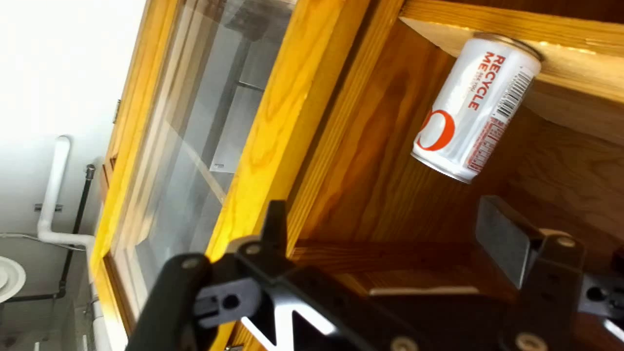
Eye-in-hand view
A gripper closing on the can needs an opening of about 57 mm.
From the lens, the can is about 268 mm away.
The longest measurement of the can is around 111 mm.
